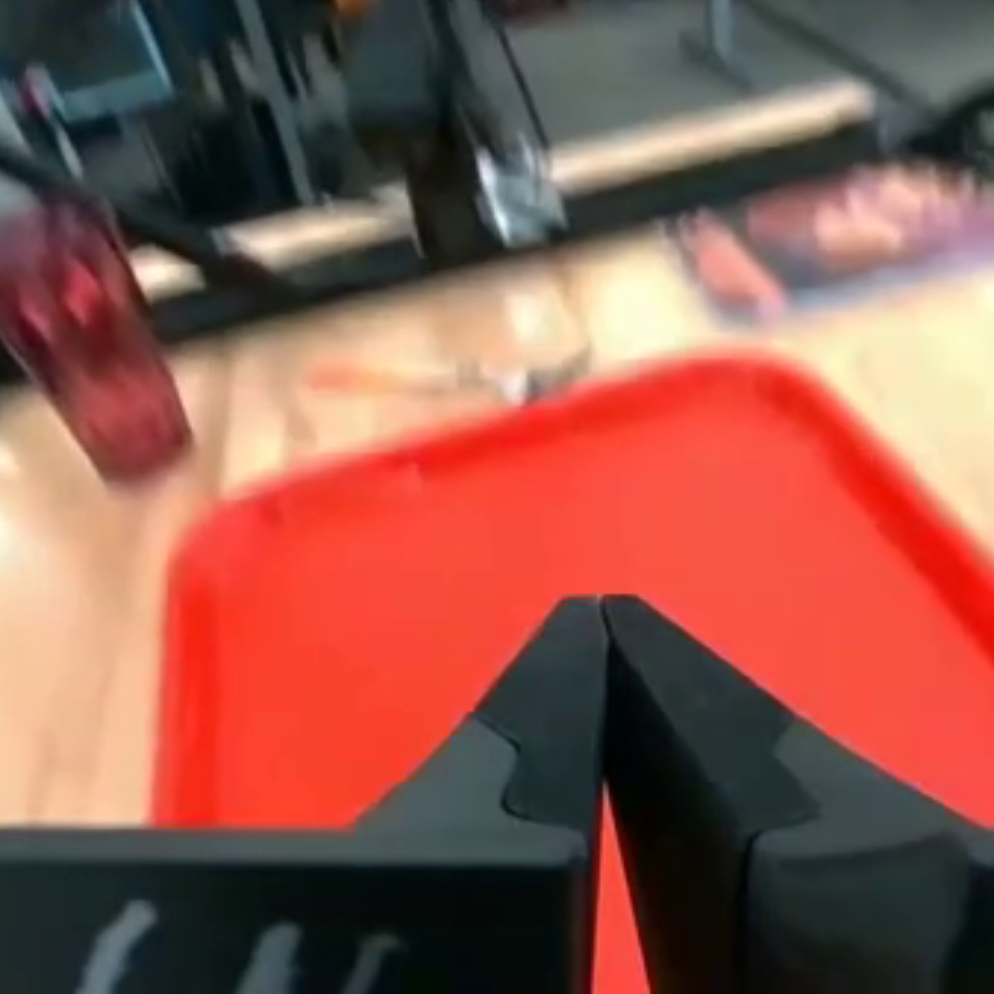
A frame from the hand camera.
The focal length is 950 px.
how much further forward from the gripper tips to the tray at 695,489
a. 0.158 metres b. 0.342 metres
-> b.
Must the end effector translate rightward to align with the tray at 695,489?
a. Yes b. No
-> a.
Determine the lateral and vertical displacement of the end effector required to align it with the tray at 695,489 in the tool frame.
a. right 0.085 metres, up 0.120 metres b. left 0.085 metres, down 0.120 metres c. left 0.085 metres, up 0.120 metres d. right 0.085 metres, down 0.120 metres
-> d.
